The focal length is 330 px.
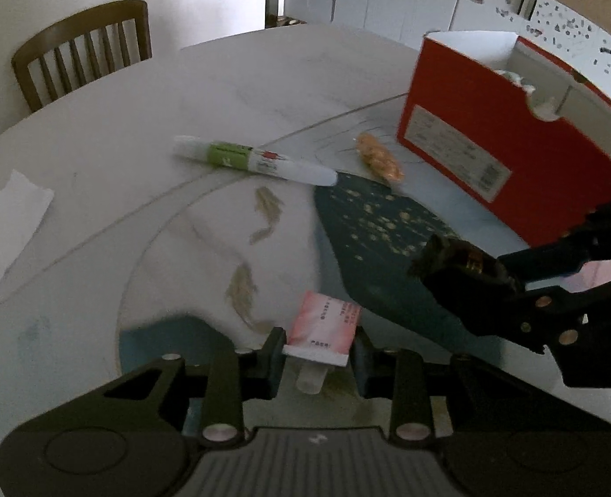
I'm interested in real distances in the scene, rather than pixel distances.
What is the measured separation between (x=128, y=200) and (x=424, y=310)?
22.8cm

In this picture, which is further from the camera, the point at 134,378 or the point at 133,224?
the point at 133,224

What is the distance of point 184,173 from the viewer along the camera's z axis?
0.815 ft

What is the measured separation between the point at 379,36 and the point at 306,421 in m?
0.590

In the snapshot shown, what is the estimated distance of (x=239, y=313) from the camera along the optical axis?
18.5cm

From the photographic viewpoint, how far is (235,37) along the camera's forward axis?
17.21 inches

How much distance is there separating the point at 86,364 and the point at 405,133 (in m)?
0.308

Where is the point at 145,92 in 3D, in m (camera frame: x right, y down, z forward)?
(-0.190, -0.184, 0.325)

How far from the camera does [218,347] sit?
6.79 inches

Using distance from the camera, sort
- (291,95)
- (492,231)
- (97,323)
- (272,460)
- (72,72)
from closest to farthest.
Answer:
(272,460), (97,323), (492,231), (291,95), (72,72)

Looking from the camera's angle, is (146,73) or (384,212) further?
(146,73)

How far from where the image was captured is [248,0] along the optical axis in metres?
0.992

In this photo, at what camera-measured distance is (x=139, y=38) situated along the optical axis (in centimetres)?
76.2

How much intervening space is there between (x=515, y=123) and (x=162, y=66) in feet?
1.378

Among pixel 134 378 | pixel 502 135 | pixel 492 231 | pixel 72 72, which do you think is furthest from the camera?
pixel 72 72

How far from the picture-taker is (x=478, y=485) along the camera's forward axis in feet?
0.127

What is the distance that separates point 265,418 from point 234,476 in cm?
11.8

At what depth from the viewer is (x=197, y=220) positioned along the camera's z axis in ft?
0.729

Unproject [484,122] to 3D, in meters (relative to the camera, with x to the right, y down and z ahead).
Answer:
(0.136, -0.098, 0.212)

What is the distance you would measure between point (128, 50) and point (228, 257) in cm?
100.7

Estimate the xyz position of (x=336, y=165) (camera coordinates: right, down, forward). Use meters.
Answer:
(0.025, -0.068, 0.265)

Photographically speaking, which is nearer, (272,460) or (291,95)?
(272,460)

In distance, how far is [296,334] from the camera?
14.2cm
